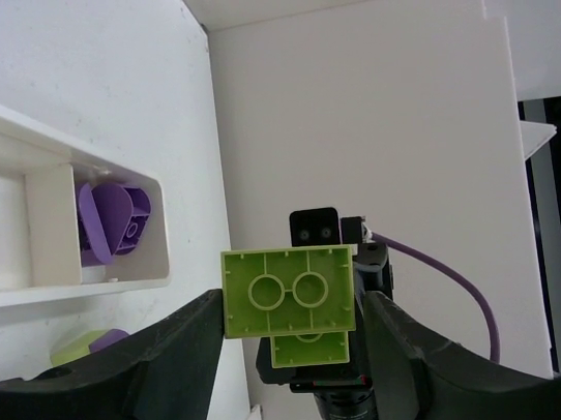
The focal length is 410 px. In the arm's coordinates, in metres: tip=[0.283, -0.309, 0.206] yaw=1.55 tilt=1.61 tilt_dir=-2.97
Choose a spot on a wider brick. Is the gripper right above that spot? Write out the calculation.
Wider brick: pixel (290, 293)
Where the gripper would land: (299, 298)
Gap right in the image ≈ -0.001 m
Gap up in the image ≈ 0.002 m
Image right, in the arm's axes = (cos(yaw), sin(yaw)) = (cos(1.55), sin(1.55)) = (0.021, 1.000)
Image up, in the arm's axes = (-sin(yaw), cos(yaw)) = (-1.000, 0.021)
Move = gap right · image right + gap up · image up = -0.001 · (0.021, 1.000) + 0.002 · (-1.000, 0.021) = (-0.002, -0.001) m
Goal = tip + move = (0.283, -0.309) + (-0.002, -0.001) = (0.281, -0.310) m
Distance to move = √((-0.002)² + (-0.001)²) = 0.002 m
Lined up (within 0.02 m)? 0.002 < 0.02, so yes
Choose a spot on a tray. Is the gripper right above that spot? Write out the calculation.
Tray: pixel (45, 271)
Where the gripper would land: (299, 298)
Gap right in the image ≈ 0.040 m (as if seen from straight overhead; perspective puts the point's pixel left of the landing spot)
Gap up in the image ≈ 0.099 m
Image right, in the arm's axes = (cos(yaw), sin(yaw)) = (cos(1.55), sin(1.55)) = (0.021, 1.000)
Image up, in the arm's axes = (-sin(yaw), cos(yaw)) = (-1.000, 0.021)
Move = gap right · image right + gap up · image up = 0.040 · (0.021, 1.000) + 0.099 · (-1.000, 0.021) = (-0.098, 0.042) m
Goal = tip + move = (0.283, -0.309) + (-0.098, 0.042) = (0.185, -0.267) m
Distance to move = √((-0.098)² + 0.042²) = 0.107 m
Lined up (within 0.02 m)? 0.107 ≥ 0.02, so no
